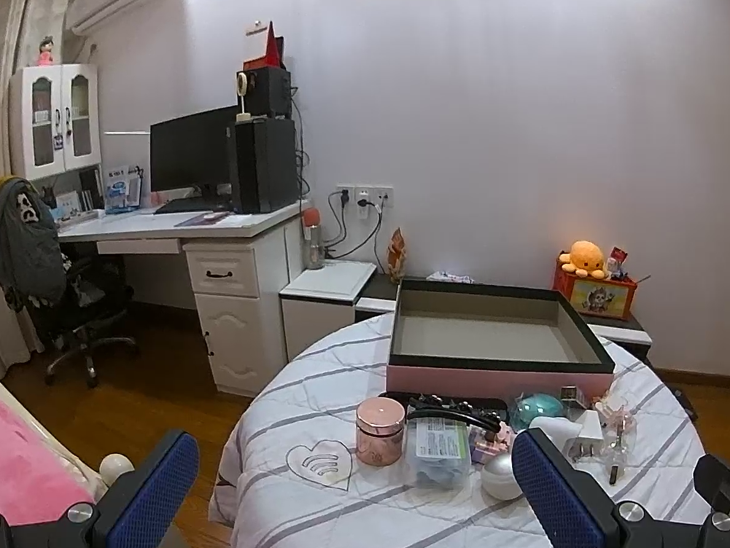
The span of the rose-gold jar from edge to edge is 43 mm.
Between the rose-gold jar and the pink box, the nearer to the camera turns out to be the rose-gold jar.
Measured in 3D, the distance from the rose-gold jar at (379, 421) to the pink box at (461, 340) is 262 mm.
